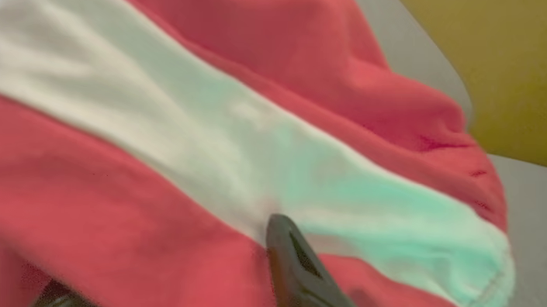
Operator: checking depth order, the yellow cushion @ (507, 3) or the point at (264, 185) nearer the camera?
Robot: point at (264, 185)
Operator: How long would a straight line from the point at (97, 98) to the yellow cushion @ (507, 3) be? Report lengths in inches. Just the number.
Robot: 33.7
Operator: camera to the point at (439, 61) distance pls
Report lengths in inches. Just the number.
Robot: 31.1
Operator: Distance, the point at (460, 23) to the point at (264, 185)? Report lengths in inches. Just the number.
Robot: 33.4
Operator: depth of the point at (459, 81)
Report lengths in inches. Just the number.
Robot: 31.0
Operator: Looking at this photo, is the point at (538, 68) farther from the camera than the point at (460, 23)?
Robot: no
